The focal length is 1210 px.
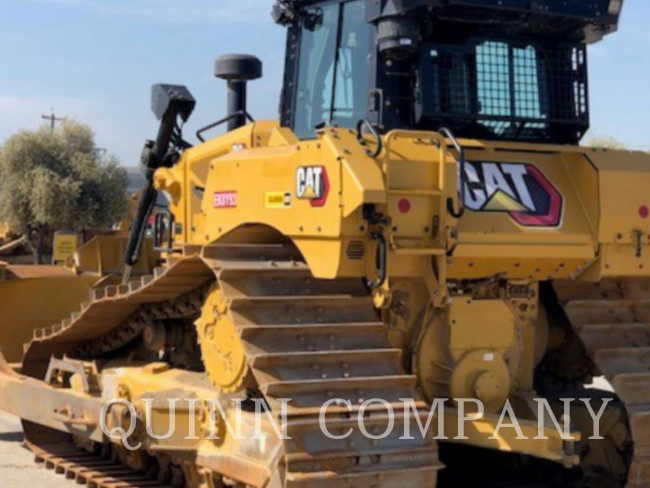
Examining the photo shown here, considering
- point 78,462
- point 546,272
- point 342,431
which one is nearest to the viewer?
point 342,431

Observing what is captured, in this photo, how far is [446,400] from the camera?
7.65 metres

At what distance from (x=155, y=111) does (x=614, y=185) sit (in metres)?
3.88

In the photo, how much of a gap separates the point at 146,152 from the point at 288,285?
9.75 ft

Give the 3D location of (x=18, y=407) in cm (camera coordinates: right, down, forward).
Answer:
(-245, 131, 972)

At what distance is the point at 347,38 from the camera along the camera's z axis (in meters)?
8.32

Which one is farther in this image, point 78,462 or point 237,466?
point 78,462

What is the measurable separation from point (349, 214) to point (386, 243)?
34 centimetres

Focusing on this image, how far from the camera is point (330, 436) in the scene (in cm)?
649

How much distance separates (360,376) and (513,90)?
263 centimetres

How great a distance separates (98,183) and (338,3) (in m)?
27.9

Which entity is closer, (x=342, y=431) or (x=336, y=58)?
(x=342, y=431)

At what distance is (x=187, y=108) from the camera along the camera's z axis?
970cm

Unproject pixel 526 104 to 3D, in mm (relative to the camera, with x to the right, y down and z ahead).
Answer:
(1400, -968, 8393)

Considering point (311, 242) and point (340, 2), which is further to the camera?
point (340, 2)

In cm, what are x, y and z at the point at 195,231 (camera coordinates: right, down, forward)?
(-97, -9, 905)

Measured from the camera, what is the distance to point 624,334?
8068 millimetres

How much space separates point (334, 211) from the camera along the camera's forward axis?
6854 mm

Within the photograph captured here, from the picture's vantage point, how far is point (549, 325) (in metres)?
8.60

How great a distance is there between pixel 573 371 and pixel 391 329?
1.88 m

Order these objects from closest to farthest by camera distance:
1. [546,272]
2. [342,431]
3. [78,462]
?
[342,431] → [546,272] → [78,462]

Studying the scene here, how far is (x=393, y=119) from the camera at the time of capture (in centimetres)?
795

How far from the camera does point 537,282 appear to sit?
8057mm
